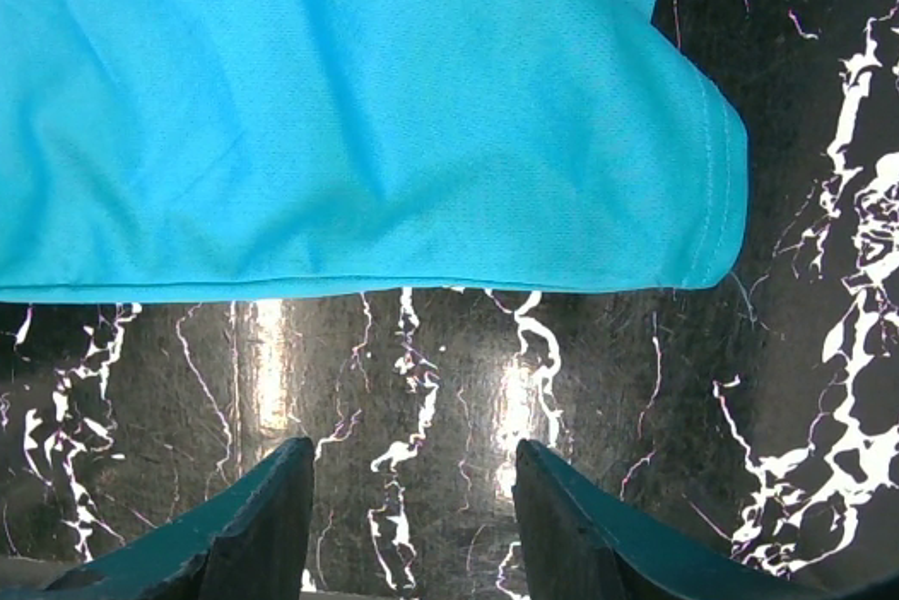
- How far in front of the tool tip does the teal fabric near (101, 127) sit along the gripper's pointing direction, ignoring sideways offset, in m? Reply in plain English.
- The teal fabric near (101, 127): 0.165 m.
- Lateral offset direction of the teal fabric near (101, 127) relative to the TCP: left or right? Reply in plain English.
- Looks like left.
